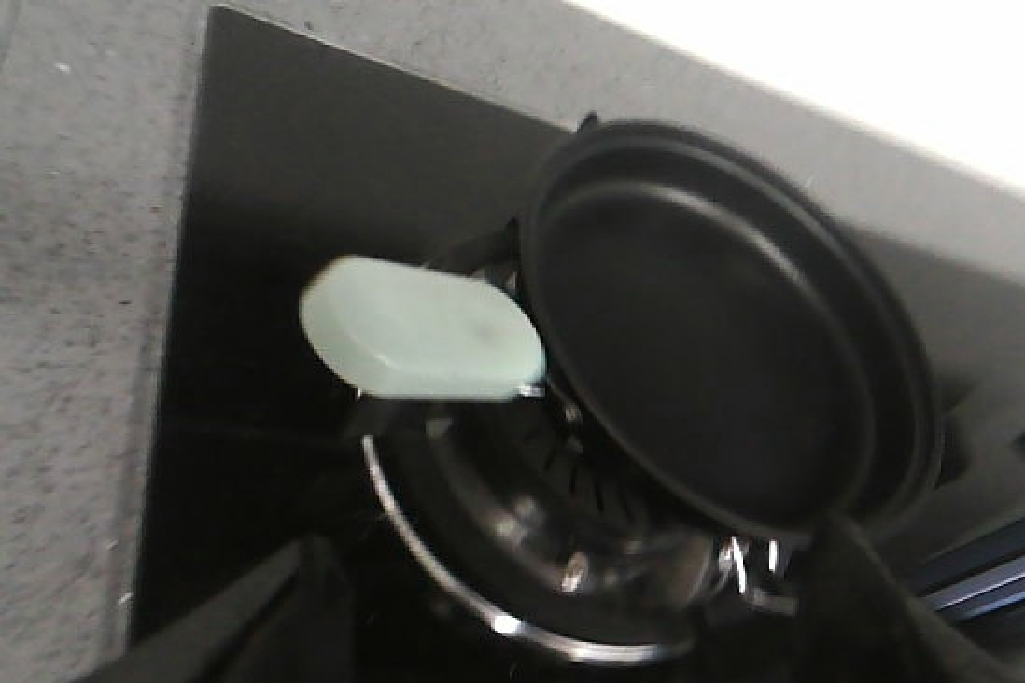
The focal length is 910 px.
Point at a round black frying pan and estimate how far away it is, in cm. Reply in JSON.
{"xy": [723, 331], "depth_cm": 32.9}
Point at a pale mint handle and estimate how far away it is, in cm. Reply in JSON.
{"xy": [404, 331], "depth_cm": 20.3}
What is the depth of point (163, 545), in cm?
26.8
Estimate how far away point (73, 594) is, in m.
0.252
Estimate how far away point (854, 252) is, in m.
0.349
